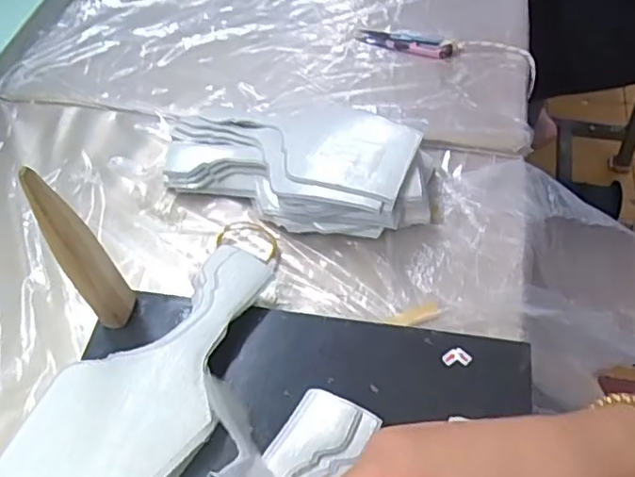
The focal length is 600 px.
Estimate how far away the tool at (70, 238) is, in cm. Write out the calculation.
Edge pixels: (19, 169), (127, 322)
Physical size parallel to the image plane ≈ 11.9 cm
Size in the image = sqrt((127 - 19)^2 + (322 - 169)^2) = 187 px
Depth = focal length * physical size / size in the image = 600 * 11.9 / 187 = 38.2 cm
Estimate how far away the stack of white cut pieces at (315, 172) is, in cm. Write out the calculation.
Edge pixels: (166, 156), (430, 177)
Physical size parallel to the image plane ≈ 22.4 cm
Size in the image = sqrt((430 - 166)^2 + (177 - 156)^2) = 265 px
Depth = focal length * physical size / size in the image = 600 * 22.4 / 265 = 50.7 cm
